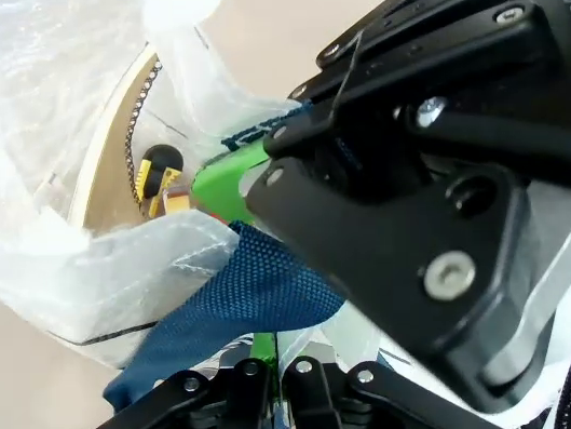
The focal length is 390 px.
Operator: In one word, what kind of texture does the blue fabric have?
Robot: Woven
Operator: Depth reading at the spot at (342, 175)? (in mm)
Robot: 82
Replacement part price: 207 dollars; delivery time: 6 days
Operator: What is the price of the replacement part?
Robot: 207 dollars
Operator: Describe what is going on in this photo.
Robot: A black robotic gripper with green finger parts is reaching in among blue woven fabric and translucent white material that looks like a bag. Through an opening, a curved tan edge, a dark beaded line and a small yellow and black item can be seen. The surface in the background is a pale beige.
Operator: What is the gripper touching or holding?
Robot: Blue woven fabric, it appears
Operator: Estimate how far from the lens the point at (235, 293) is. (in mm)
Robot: 118
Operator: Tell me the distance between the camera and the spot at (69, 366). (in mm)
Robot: 296
